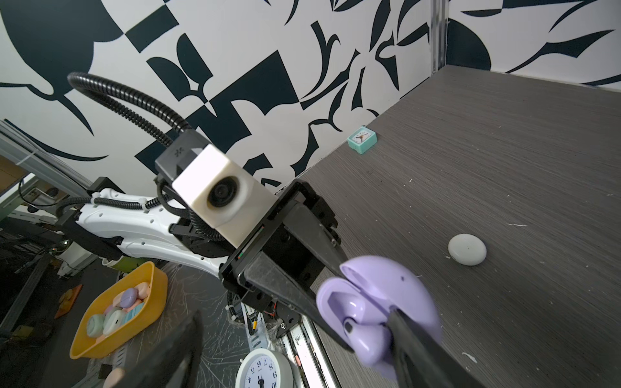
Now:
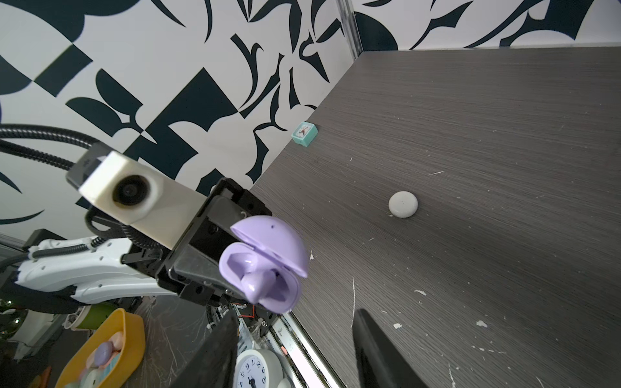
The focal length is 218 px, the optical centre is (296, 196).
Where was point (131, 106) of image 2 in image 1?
[202, 75]
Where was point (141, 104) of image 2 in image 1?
[211, 75]
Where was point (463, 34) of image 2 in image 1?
[586, 67]
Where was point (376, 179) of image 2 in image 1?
[436, 211]
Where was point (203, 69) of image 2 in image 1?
[276, 51]
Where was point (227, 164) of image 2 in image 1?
[275, 151]
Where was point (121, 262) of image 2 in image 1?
[169, 231]
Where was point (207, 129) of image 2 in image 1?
[265, 113]
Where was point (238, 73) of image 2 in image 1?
[309, 63]
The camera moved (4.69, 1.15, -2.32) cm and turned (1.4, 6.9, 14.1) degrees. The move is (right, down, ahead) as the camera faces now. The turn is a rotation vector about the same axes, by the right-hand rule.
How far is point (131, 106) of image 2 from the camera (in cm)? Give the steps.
Match in image 1: (202, 75)
Lens distortion: small, but non-square pixels can throw off triangulation
Estimated depth ≈ 49.5 cm
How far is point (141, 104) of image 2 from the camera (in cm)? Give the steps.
Match in image 1: (211, 75)
Lens distortion: small, but non-square pixels can throw off triangulation
Estimated depth ≈ 50.4 cm
